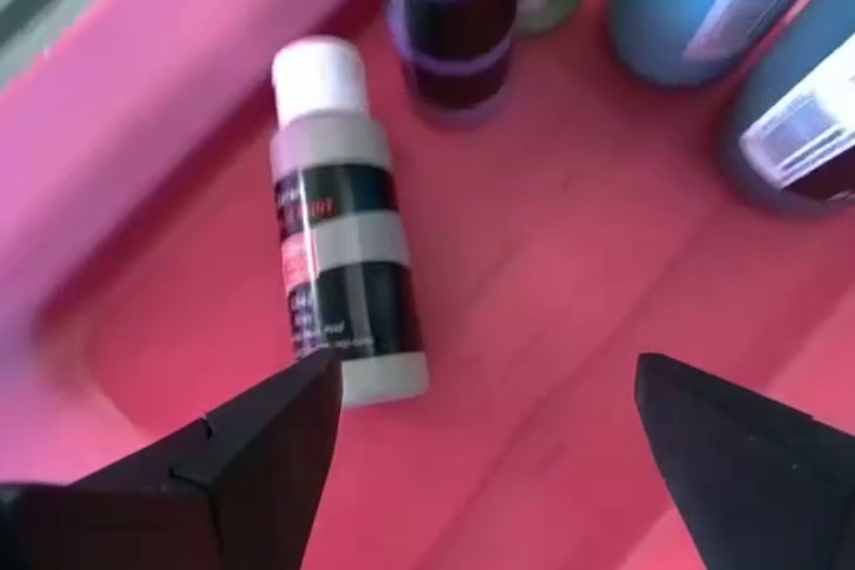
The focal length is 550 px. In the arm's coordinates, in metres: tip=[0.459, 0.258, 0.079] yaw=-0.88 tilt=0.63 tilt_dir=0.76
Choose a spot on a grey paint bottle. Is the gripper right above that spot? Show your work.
Grey paint bottle: at (341, 223)
Where the gripper would land: (484, 392)
Gap right in the image ≈ -0.036 m
Gap up in the image ≈ 0.039 m
Image right, in the arm's axes = (cos(yaw), sin(yaw)) = (cos(-0.88), sin(-0.88)) = (0.637, -0.771)
Image up, in the arm's axes = (-sin(yaw), cos(yaw)) = (0.771, 0.637)
Move = gap right · image right + gap up · image up = -0.036 · (0.637, -0.771) + 0.039 · (0.771, 0.637) = (0.007, 0.053) m
Target = tip + move = (0.459, 0.258) + (0.007, 0.053) = (0.466, 0.311) m
Length of the move = √(0.007² + 0.053²) = 0.053 m
Lined up (within 0.02 m)? 0.053 ≥ 0.02, so no
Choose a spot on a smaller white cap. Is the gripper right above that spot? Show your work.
Smaller white cap: at (319, 69)
Where the gripper would land: (484, 392)
Gap right in the image ≈ -0.045 m
Gap up in the image ≈ 0.084 m
Image right, in the arm's axes = (cos(yaw), sin(yaw)) = (cos(-0.88), sin(-0.88)) = (0.637, -0.771)
Image up, in the arm's axes = (-sin(yaw), cos(yaw)) = (0.771, 0.637)
Move = gap right · image right + gap up · image up = -0.045 · (0.637, -0.771) + 0.084 · (0.771, 0.637) = (0.036, 0.088) m
Target = tip + move = (0.459, 0.258) + (0.036, 0.088) = (0.495, 0.346) m
Length of the move = √(0.036² + 0.088²) = 0.095 m
Lined up (within 0.02 m)? 0.095 ≥ 0.02, so no
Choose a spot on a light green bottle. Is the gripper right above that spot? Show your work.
Light green bottle: at (554, 5)
Where the gripper would land: (484, 392)
Gap right in the image ≈ 0.023 m
Gap up in the image ≈ 0.112 m
Image right, in the arm's axes = (cos(yaw), sin(yaw)) = (cos(-0.88), sin(-0.88)) = (0.637, -0.771)
Image up, in the arm's axes = (-sin(yaw), cos(yaw)) = (0.771, 0.637)
Move = gap right · image right + gap up · image up = 0.023 · (0.637, -0.771) + 0.112 · (0.771, 0.637) = (0.101, 0.054) m
Target = tip + move = (0.459, 0.258) + (0.101, 0.054) = (0.560, 0.312) m
Length of the move = √(0.101² + 0.054²) = 0.115 m
Lined up (within 0.02 m)? 0.115 ≥ 0.02, so no
